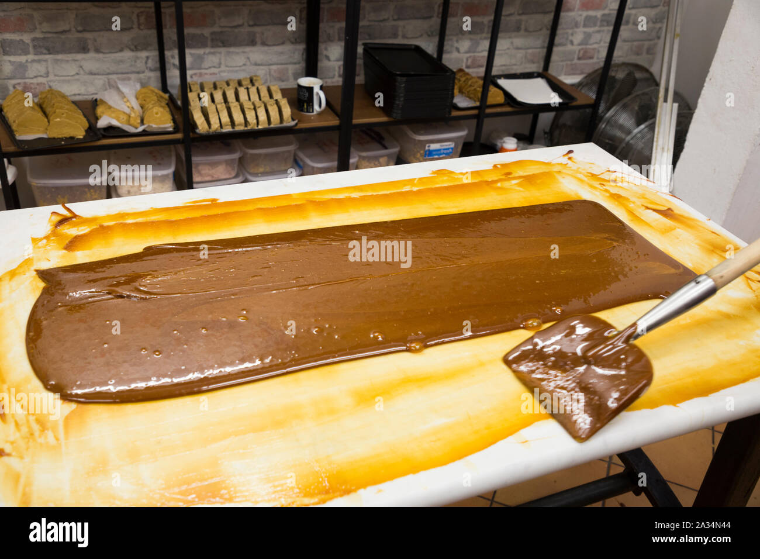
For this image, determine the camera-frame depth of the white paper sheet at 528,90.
approx. 3.32 m
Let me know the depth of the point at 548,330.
approx. 1.95 m
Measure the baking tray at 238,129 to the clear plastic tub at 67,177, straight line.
approx. 0.53 m
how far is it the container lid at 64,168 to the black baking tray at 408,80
approx. 1.09 m
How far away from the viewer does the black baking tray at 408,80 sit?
approx. 2.97 m
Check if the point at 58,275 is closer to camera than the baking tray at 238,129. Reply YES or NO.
YES
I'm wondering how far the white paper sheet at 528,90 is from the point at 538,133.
approx. 0.42 m
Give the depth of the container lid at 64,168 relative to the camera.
approx. 2.81 m
